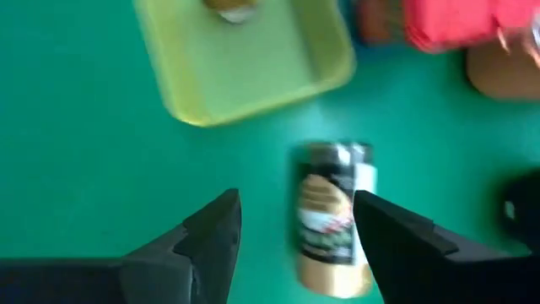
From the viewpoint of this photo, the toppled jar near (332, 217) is 19.2 cm away.
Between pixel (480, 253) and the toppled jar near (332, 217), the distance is 13.5 cm.
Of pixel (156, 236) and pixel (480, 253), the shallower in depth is pixel (480, 253).
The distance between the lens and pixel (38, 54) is 24.1 cm.
